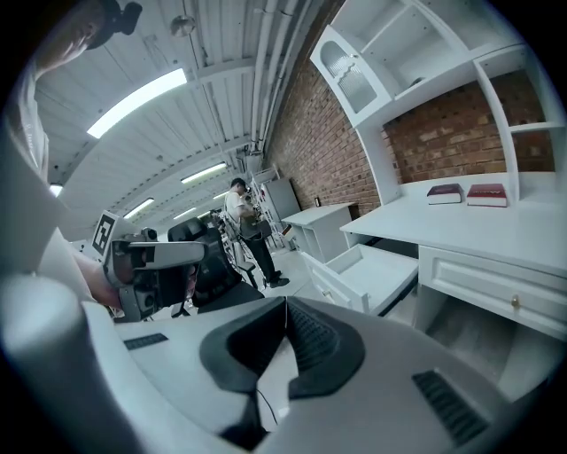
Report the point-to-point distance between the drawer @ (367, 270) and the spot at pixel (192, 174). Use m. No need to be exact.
4.0m.
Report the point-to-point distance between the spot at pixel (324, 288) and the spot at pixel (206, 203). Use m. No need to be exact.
4.5m.
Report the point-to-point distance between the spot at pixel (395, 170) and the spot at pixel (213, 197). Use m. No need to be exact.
4.5m.
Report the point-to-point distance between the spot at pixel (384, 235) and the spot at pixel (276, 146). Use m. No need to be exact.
3.1m.
